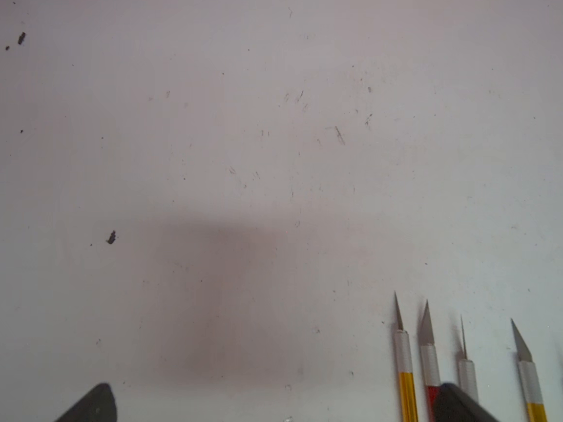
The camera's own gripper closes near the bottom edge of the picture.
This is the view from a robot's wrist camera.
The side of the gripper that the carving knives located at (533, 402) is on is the right.
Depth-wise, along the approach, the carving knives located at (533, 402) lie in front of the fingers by 5.4 cm.
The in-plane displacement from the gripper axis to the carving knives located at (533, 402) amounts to 14.2 cm to the right and 7.7 cm down.
